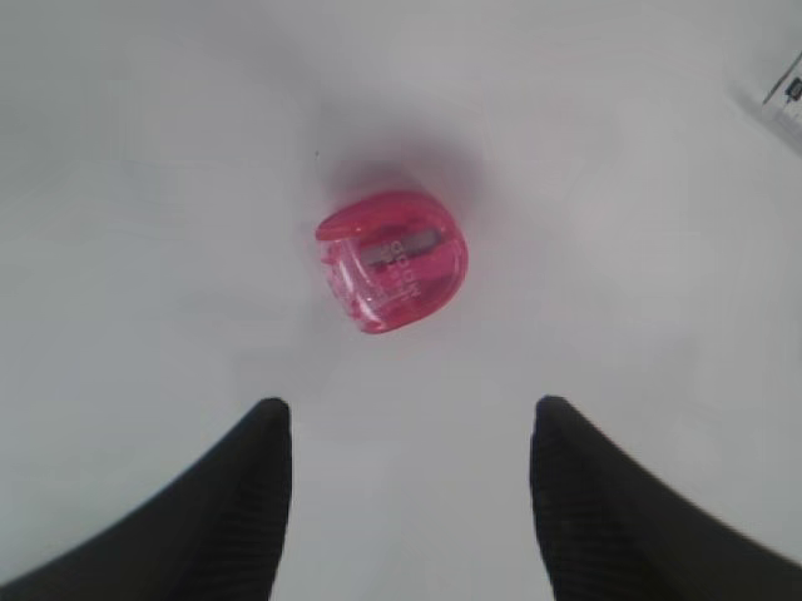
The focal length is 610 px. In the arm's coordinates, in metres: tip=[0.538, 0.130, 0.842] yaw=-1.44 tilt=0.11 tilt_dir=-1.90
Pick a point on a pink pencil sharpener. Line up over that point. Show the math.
Pink pencil sharpener: pixel (394, 251)
Going straight down, the gripper lands at: (391, 309)
Offset right in the picture ≈ 0.001 m
Offset up in the picture ≈ 0.017 m
Picture right, in the arm's axes = (cos(yaw), sin(yaw)) = (cos(-1.44), sin(-1.44)) = (0.130, -0.991)
Picture up, in the arm's axes = (-sin(yaw), cos(yaw)) = (0.991, 0.130)
Move = offset right × picture right + offset up × picture up = 0.001 × (0.130, -0.991) + 0.017 × (0.991, 0.130) = (0.017, 0.001) m
Target = tip + move = (0.538, 0.130) + (0.017, 0.001) = (0.555, 0.131) m
Distance to move = √(0.017² + 0.001²) = 0.017 m
Lined up before moving (within 0.02 m)? 0.017 < 0.02, so yes
